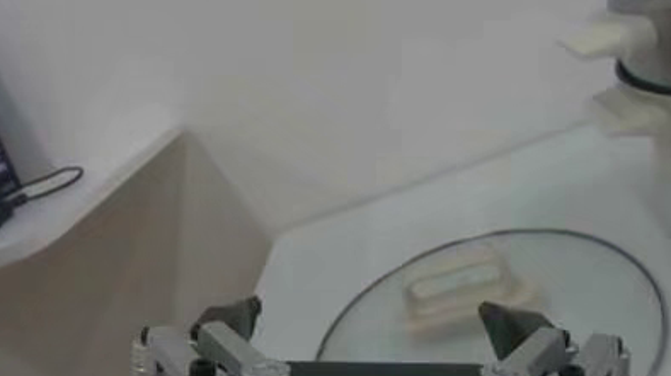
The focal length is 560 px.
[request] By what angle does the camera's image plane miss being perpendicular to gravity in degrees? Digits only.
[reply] 69
